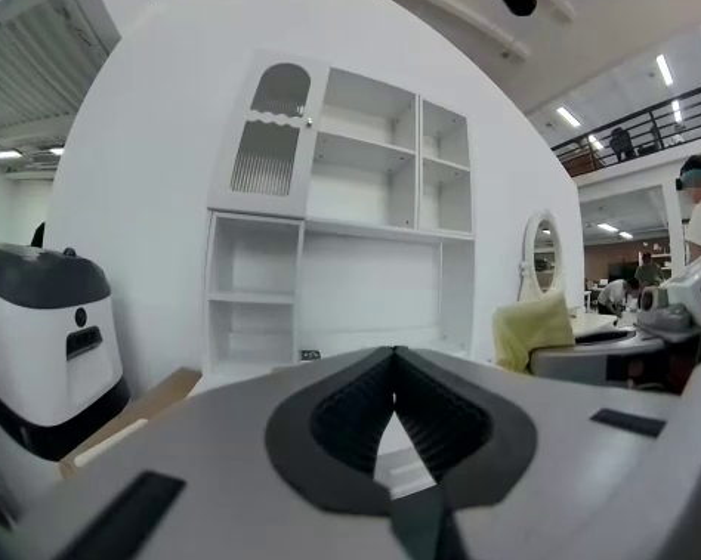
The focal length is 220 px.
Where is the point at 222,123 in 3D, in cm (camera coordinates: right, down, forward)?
(-59.9, -66.0, 79.4)

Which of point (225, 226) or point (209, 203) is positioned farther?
point (225, 226)

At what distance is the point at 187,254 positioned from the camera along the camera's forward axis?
81.6cm

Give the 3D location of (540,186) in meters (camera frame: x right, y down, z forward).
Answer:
(1.546, -0.720, 1.316)

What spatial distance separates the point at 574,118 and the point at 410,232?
23.521 ft

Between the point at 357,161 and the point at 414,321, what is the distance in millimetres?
806

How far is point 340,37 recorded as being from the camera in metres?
0.858

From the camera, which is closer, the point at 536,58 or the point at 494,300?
the point at 494,300

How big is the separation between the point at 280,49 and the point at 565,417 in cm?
152.4

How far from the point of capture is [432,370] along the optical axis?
0.089 m

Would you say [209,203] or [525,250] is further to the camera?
[525,250]

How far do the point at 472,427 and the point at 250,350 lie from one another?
3.121ft

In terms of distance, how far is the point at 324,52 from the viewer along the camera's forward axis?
851 mm

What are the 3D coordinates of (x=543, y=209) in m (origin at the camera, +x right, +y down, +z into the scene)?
(1.453, -0.494, 1.249)

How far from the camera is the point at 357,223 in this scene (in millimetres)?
724

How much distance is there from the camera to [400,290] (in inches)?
41.73

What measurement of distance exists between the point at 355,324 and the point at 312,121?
0.833 m

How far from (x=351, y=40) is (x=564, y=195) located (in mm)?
2244

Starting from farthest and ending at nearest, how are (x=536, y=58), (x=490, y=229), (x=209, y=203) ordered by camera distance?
(x=536, y=58) > (x=490, y=229) > (x=209, y=203)

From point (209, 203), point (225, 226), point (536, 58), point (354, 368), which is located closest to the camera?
point (354, 368)

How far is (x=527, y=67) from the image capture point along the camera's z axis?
270.6 centimetres

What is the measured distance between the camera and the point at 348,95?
79.7 cm

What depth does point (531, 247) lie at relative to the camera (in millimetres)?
1225
